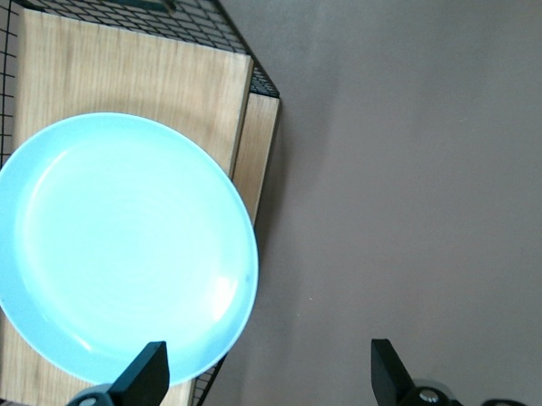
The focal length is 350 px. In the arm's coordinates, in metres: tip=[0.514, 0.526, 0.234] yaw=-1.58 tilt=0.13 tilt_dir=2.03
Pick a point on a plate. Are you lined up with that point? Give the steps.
Plate: at (128, 242)
Where the gripper would land: (304, 235)
Gap right in the image ≈ -0.106 m
Gap up in the image ≈ 0.032 m
Image right, in the arm's axes = (cos(yaw), sin(yaw)) = (cos(-1.58), sin(-1.58)) = (-0.009, -1.000)
Image up, in the arm's axes = (-sin(yaw), cos(yaw)) = (1.000, -0.009)
Move = gap right × image right + gap up × image up = -0.106 × (-0.009, -1.000) + 0.032 × (1.000, -0.009) = (0.033, 0.106) m
Goal = tip + move = (0.514, 0.526) + (0.033, 0.106) = (0.547, 0.632) m
Length of the move = √(0.033² + 0.106²) = 0.111 m
Lined up (within 0.02 m)? 0.111 ≥ 0.02, so no
